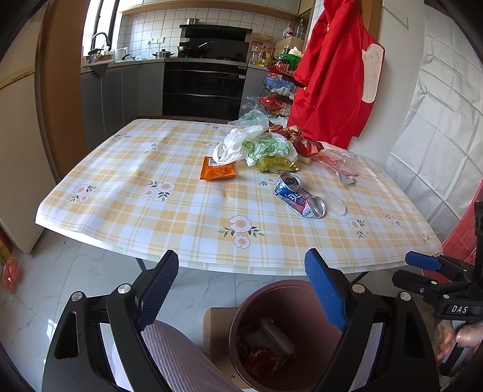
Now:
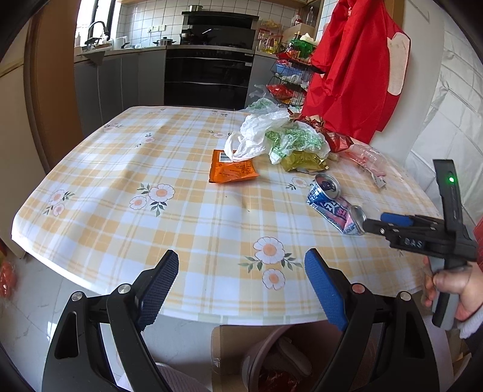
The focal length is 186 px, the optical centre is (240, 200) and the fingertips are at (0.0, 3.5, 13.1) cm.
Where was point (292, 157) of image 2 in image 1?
[266, 161]
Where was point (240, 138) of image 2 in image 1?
[224, 147]
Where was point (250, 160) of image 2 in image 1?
[231, 164]
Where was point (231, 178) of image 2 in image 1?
[216, 176]
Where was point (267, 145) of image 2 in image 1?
[244, 152]
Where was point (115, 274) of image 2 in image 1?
[132, 237]
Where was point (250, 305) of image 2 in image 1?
[223, 257]
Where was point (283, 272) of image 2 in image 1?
[249, 238]
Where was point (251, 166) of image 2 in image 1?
[232, 168]
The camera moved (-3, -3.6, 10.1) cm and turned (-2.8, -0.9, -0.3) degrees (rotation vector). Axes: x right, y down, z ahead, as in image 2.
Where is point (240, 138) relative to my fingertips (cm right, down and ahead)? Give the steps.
In image 1: (224, 147)
Lens distortion: small
Without the rotation = (224, 147) rotated by (2.8, 0.9, 0.3) degrees = (227, 137)
Parallax in x = 227 − 240 = -13 px
Pixels from centre = 227 − 240 = -13 px
Depth = (focal length × move right − pixels from centre × move ahead) ÷ parallax = (186 × (-3) − (-13) × 10.1) ÷ (-13) = (-558 − (-131.3)) ÷ (-13) = -426.7 ÷ (-13) = 32.8 cm
Right of the camera ≈ 0.0 cm
Down from the camera ≈ -11.3 cm
Offset = (right, down, depth) − fingertips = (0.0, -11.3, 32.8) − (0.0, 3.5, 13.1) = (0.0, -14.8, 19.7) cm
Between the fingers? no
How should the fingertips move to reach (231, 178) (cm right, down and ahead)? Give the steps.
In image 1: (216, 176)
Lens distortion: small
Without the rotation = (216, 176) rotated by (2.8, 0.9, 0.3) degrees = (219, 167)
Parallax in x = 219 − 231 = -12 px
Pixels from centre = 219 − 240 = -21 px
Depth = (focal length × move right − pixels from centre × move ahead) ÷ parallax = (186 × (-3) − (-21) × 10.1) ÷ (-12) = (-558 − (-212.1)) ÷ (-12) = -345.9 ÷ (-12) = 28.8 cm
Right of the camera = (x − centre x) × depth ÷ focal length = (231 − 240) × 28.8 ÷ 186 = -1.4 cm
Down from the camera = (y − centre y) × depth ÷ focal length = (178 − 200) × 28.8 ÷ 186 = -3.4 cm
Offset = (right, down, depth) − fingertips = (-1.4, -3.4, 28.8) − (0.0, 3.5, 13.1) = (-1.4, -6.9, 15.7) cm
Between the fingers? no
